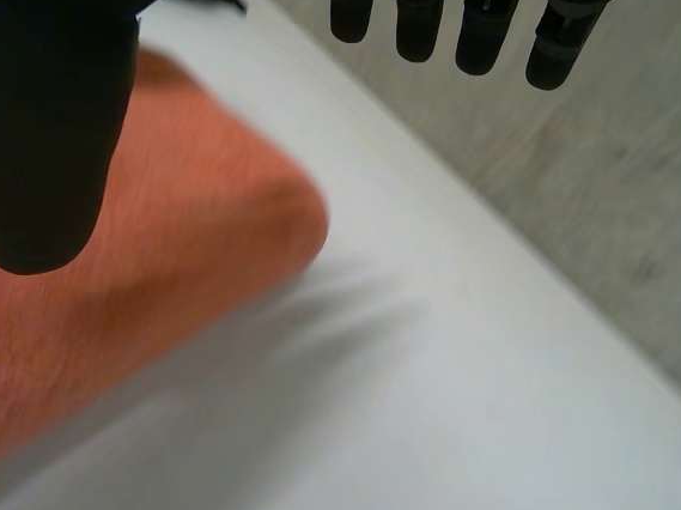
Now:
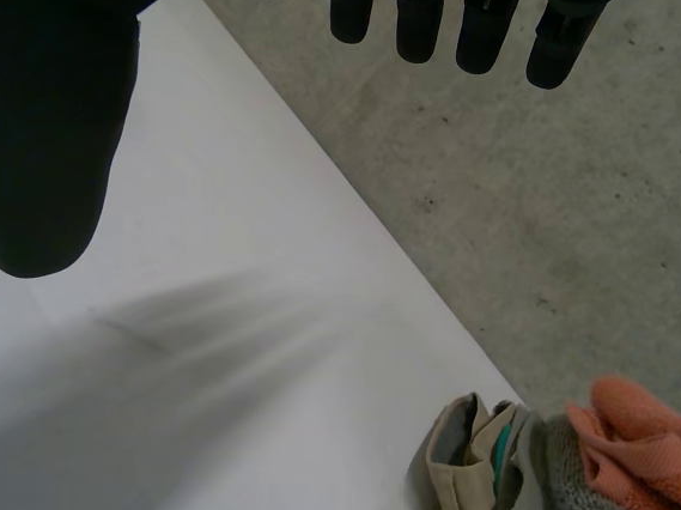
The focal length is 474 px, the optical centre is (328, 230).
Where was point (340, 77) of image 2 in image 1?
[507, 124]
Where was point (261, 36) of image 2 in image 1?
[404, 88]
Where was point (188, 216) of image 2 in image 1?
[405, 392]
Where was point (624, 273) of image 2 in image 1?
out of view
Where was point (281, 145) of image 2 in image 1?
[457, 224]
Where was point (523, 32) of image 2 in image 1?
out of view
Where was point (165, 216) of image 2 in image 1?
[382, 405]
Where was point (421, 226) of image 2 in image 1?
[639, 299]
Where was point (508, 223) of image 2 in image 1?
out of view
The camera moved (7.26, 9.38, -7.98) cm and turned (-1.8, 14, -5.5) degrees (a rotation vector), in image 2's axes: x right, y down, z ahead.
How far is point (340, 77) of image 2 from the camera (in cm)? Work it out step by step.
In image 1: (507, 124)
Lens distortion: small
Without the rotation = (507, 124) rotated by (1.8, -14, 5.5) degrees = (394, 127)
Parallax in x = 394 - 340 = 54 px
Pixels from centre = 394 - 328 = 66 px
Depth = (focal length * move right - pixels from centre * move ahead) / parallax = (474 * 7.26 - 66 * (-7.98)) / 54 = (3441.24 - (-526.68)) / 54 = 3967.92 / 54 = 73.5 cm
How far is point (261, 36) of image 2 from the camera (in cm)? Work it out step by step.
In image 1: (404, 88)
Lens distortion: small
Without the rotation = (404, 88) rotated by (1.8, -14, 5.5) degrees = (302, 76)
Parallax in x = 302 - 261 = 41 px
Pixels from centre = 302 - 328 = -26 px
Depth = (focal length * move right - pixels from centre * move ahead) / parallax = (474 * 7.26 - (-26) * (-7.98)) / 41 = (3441.24 - 207.48) / 41 = 3233.76 / 41 = 78.9 cm
